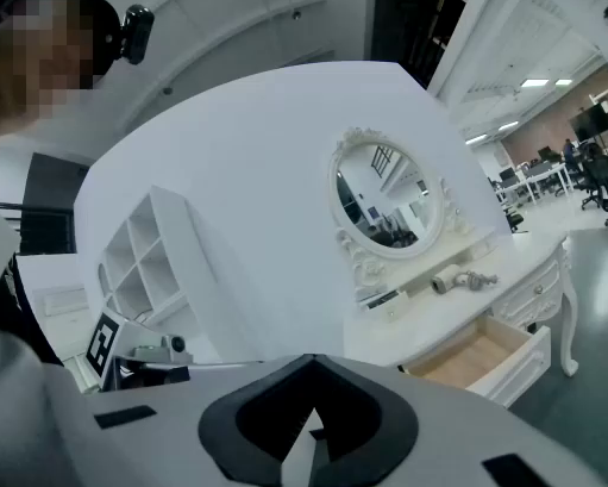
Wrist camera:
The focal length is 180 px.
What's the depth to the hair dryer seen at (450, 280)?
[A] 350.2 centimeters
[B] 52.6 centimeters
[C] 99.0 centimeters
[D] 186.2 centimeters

[B]

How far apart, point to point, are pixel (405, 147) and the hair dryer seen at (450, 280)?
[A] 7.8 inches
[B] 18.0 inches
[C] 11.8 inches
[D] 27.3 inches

[D]

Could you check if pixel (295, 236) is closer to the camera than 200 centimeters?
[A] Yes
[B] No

[A]

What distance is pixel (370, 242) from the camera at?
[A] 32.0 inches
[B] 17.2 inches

[A]

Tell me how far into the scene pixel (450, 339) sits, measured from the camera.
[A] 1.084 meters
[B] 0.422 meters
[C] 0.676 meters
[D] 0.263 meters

[B]

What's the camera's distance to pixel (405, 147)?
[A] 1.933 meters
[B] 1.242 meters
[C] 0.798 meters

[C]

